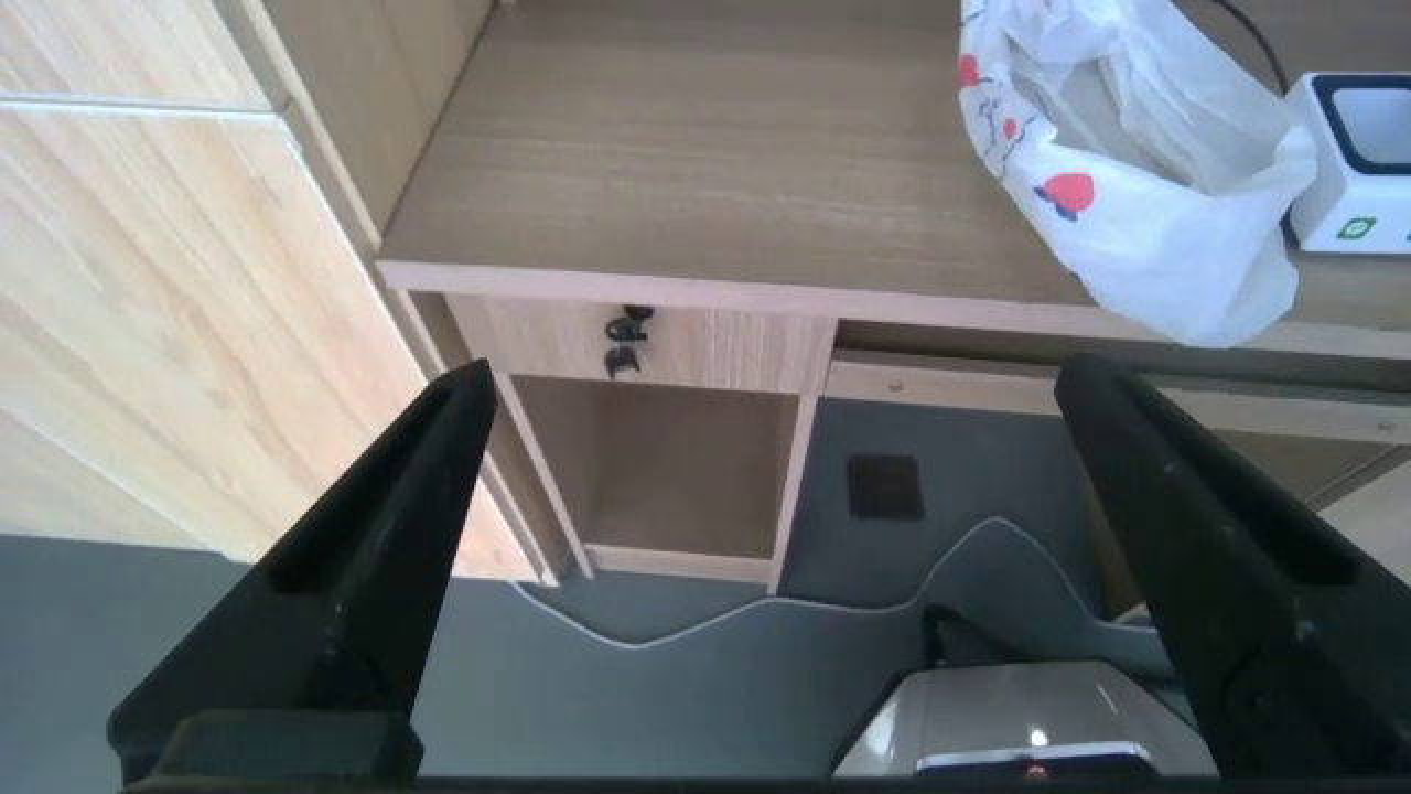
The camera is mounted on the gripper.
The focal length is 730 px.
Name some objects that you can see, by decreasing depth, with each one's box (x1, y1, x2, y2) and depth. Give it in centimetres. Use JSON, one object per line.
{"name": "wooden cabinet", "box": [0, 0, 562, 582], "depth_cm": 59.1}
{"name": "white plastic bag", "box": [959, 0, 1316, 346], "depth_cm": 54.3}

